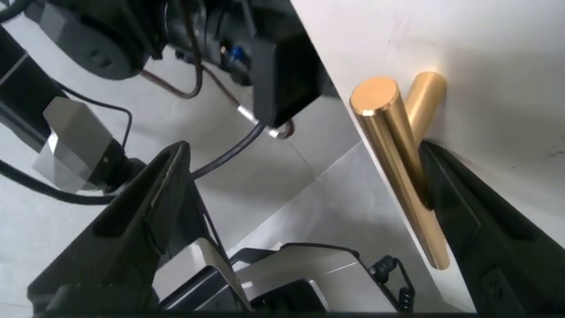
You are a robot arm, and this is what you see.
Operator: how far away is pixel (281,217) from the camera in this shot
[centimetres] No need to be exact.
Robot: About 101 centimetres
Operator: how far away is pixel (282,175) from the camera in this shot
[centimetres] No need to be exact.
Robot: About 90 centimetres
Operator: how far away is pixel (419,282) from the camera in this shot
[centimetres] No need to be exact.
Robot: About 67 centimetres
